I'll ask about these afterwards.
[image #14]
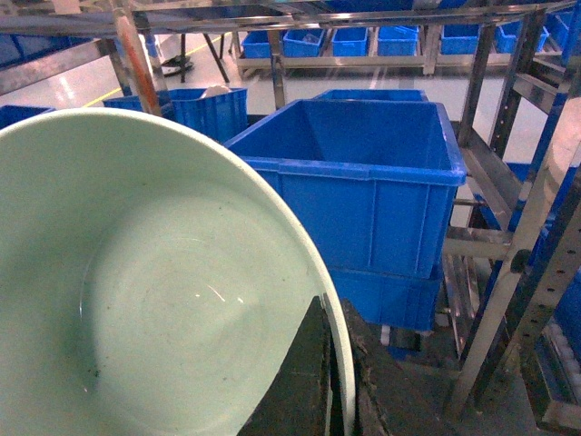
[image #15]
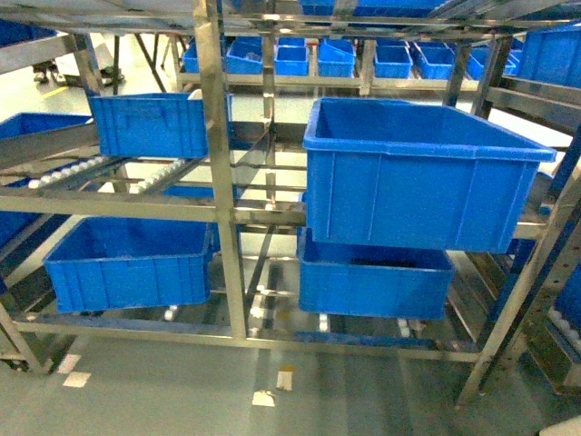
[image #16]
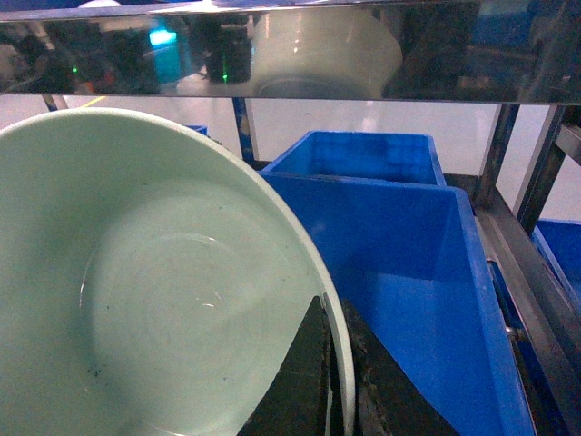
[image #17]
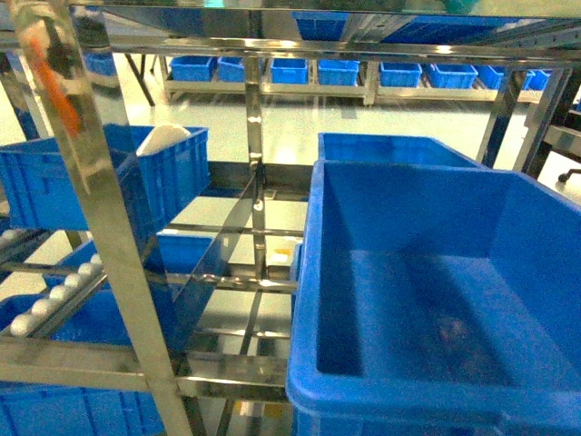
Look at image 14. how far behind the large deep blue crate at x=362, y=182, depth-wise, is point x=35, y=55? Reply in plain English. The range offset of point x=35, y=55 beyond the large deep blue crate at x=362, y=182 is 67.1 centimeters.
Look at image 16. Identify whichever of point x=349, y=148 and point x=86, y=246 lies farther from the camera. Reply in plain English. For point x=349, y=148 versus point x=86, y=246, the deeper object is point x=349, y=148.
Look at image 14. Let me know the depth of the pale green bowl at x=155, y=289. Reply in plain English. From where the picture was taken, the pale green bowl at x=155, y=289 is about 12.4 centimeters away.
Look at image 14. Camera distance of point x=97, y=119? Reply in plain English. The distance between the lens and point x=97, y=119 is 7.7 centimeters.
